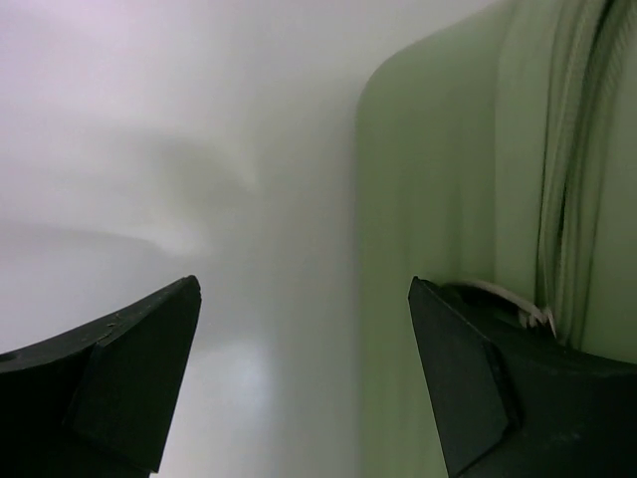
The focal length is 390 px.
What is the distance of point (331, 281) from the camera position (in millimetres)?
211

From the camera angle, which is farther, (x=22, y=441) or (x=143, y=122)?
(x=143, y=122)

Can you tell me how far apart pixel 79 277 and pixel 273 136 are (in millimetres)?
106

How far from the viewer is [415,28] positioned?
20.6 cm

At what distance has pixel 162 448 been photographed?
0.386ft

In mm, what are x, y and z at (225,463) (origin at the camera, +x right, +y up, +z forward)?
(-52, -120, 207)

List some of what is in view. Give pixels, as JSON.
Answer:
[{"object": "luggage", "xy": [438, 149]}]

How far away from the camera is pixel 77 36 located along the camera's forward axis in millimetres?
151

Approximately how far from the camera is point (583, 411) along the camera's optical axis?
2.10 inches

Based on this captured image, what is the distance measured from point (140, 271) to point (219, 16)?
0.118 meters

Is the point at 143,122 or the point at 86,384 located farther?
the point at 143,122

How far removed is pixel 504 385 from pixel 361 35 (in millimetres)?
179

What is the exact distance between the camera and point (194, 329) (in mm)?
146

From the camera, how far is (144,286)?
17.6 cm

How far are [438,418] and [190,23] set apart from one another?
180 mm

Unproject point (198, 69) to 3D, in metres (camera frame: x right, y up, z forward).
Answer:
(-0.054, 0.075, 0.170)

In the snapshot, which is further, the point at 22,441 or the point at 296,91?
the point at 296,91

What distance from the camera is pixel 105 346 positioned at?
0.283 ft
